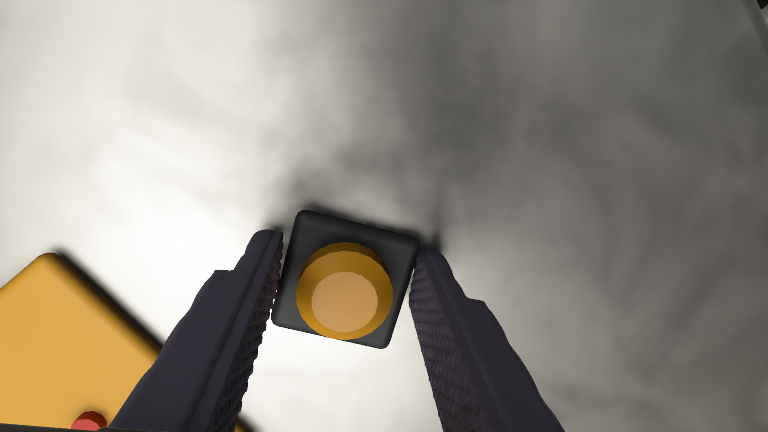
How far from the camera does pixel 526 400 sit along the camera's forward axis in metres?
0.114

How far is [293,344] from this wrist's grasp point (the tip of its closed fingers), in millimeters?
41

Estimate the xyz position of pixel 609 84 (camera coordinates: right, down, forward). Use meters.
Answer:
(0.085, -0.050, 0.193)

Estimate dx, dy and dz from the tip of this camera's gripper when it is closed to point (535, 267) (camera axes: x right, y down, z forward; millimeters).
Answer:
(77, 0, 6)

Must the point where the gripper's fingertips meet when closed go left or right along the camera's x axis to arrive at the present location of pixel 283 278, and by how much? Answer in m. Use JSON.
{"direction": "left", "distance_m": 0.024}

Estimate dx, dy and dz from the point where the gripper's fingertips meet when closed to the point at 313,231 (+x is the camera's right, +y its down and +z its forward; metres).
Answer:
(-0.012, -0.015, -0.014)

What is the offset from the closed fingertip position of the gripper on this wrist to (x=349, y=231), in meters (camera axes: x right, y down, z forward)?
(0.002, -0.015, -0.012)

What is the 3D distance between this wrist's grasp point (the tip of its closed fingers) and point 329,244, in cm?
1.7

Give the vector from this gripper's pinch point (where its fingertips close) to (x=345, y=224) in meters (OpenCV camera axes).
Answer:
(0.000, -0.018, -0.012)

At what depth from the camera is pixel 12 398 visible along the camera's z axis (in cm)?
20.2

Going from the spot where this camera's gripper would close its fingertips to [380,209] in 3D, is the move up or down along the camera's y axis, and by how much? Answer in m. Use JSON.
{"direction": "up", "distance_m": 0.024}

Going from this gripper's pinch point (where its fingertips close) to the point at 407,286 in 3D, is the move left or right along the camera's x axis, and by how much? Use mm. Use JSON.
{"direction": "right", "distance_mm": 24}

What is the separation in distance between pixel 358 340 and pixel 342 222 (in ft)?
0.163

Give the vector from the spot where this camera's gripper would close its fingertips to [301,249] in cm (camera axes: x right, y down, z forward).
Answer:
(-1.7, -0.8, -1.2)

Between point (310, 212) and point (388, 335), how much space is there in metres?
0.060

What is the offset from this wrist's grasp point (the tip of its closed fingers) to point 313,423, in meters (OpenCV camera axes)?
(-0.016, 0.070, 0.019)

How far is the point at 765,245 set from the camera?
217mm

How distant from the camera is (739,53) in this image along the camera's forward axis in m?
0.194

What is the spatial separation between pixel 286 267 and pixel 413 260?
49 millimetres

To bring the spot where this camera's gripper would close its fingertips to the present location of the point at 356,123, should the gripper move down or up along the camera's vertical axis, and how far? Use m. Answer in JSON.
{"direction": "up", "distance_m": 0.055}
